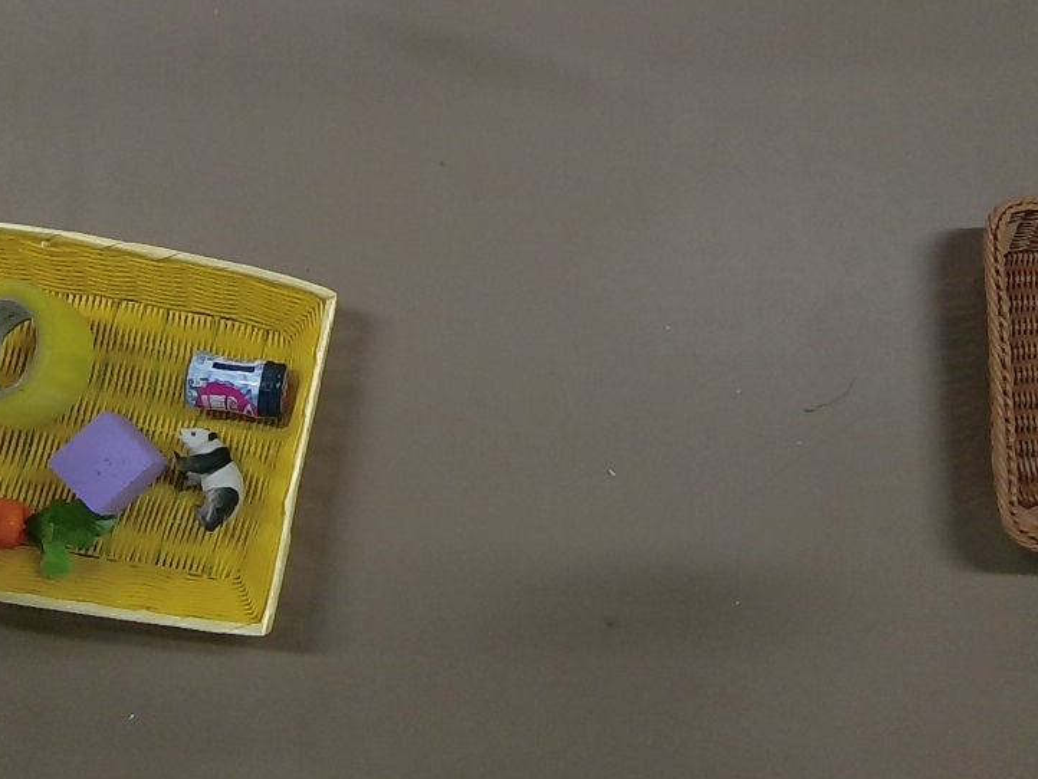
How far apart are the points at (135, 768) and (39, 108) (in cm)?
58.7
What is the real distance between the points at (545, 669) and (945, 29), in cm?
69.8
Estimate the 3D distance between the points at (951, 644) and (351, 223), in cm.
64.2
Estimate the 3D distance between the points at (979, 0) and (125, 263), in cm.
82.5
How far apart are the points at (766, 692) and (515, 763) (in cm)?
22.4
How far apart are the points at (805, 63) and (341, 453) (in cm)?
56.3
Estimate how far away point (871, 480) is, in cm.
86.5
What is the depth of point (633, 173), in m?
0.903
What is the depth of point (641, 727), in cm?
84.1
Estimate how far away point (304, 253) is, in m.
0.891
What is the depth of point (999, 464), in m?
0.828
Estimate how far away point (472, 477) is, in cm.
86.4
